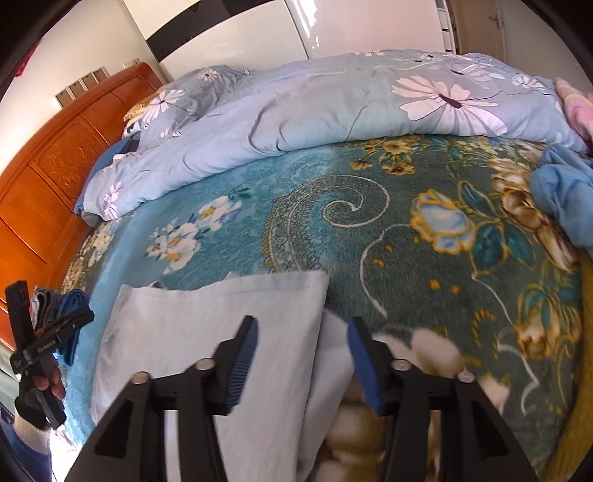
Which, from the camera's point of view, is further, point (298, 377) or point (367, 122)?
point (367, 122)

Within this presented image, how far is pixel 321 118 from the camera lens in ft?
1.04

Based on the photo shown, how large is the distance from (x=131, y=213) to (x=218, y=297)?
0.55 meters

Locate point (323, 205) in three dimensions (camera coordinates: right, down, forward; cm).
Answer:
(2.7, -6.7, 26.7)

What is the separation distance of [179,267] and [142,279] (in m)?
0.10

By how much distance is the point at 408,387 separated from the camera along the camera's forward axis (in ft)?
0.21

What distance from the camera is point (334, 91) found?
1.148ft

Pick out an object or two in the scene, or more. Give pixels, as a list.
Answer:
- orange wooden headboard [56,178]
- crumpled blue garment [563,193]

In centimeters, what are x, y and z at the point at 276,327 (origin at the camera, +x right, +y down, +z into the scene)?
(-2.0, 5.5, 18.5)

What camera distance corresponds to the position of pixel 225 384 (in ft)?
0.23

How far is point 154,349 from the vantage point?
0.21 m

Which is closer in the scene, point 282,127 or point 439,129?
point 439,129

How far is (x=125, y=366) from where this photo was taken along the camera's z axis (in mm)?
213

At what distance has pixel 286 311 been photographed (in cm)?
18.9

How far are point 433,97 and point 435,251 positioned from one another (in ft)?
0.89

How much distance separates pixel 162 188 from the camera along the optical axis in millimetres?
465

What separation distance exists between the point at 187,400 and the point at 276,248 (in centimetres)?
20.5

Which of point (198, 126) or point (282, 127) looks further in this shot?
point (198, 126)
